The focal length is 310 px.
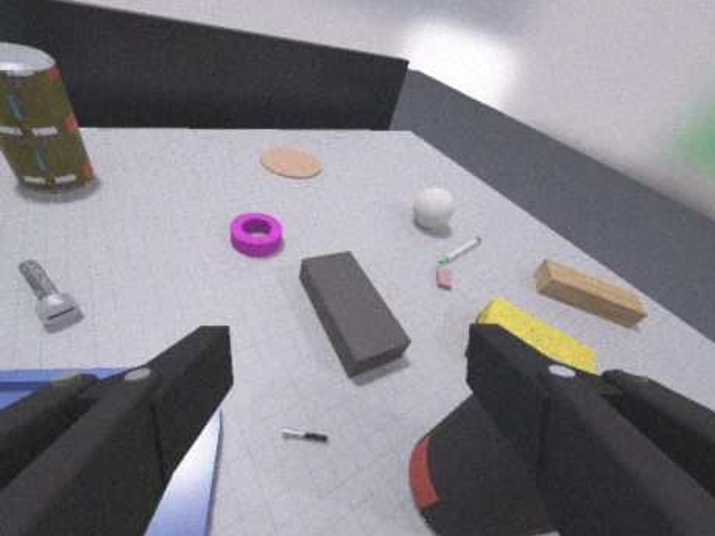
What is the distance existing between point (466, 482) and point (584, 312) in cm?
34.3

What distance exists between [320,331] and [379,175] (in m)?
0.35

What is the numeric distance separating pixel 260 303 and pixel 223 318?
0.04 meters

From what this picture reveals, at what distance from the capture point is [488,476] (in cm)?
14.3

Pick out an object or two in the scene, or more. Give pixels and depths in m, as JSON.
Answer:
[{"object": "plug", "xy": [443, 278], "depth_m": 0.365}, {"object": "ball", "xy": [433, 208], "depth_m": 0.413}, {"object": "bolt", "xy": [304, 435], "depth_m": 0.212}, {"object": "block", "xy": [352, 312], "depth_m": 0.268}, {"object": "can", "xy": [25, 114], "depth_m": 0.263}]

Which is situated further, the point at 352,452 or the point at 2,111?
the point at 2,111

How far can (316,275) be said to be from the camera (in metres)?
0.29

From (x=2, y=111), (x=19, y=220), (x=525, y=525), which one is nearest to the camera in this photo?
(x=525, y=525)

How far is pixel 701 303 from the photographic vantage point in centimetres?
185.8

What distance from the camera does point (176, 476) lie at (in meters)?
0.18

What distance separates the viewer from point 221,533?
170mm

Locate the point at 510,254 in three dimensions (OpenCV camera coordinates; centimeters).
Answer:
(22.2, -2.0, 45.6)

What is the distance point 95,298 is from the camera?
247 mm

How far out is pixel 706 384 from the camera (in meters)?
0.36

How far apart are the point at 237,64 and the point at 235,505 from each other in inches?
25.08

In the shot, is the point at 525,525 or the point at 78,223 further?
the point at 78,223

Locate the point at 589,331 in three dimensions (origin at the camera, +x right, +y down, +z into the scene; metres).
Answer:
(0.276, 0.074, 0.376)

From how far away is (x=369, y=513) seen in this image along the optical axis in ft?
0.64
